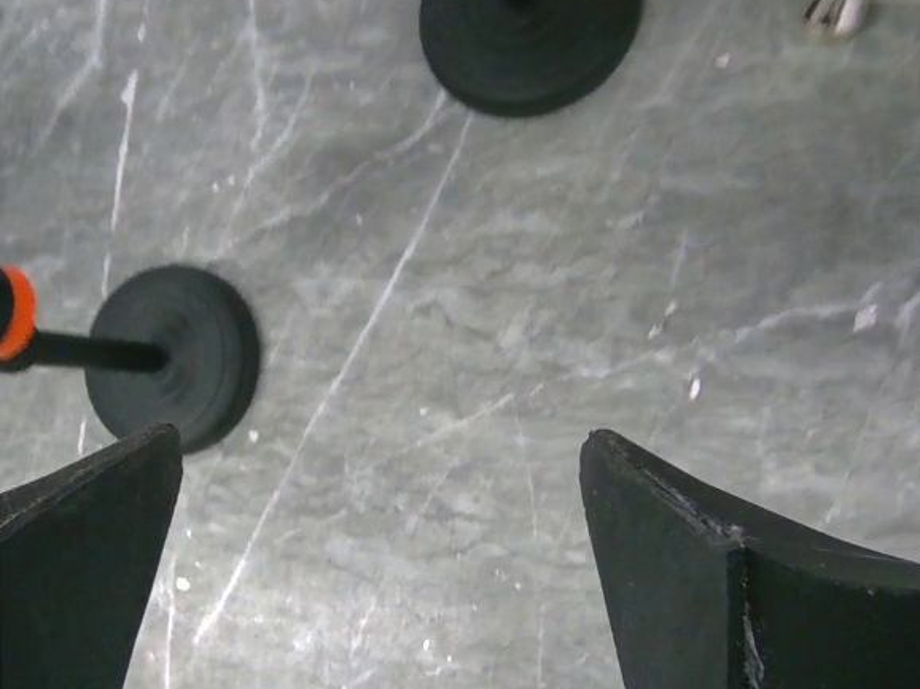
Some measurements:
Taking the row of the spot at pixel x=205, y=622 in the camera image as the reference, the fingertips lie above it.
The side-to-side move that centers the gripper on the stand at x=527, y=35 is 0.063 meters right.
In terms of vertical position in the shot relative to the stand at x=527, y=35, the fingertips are further down.
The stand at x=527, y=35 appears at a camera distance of 0.333 meters.
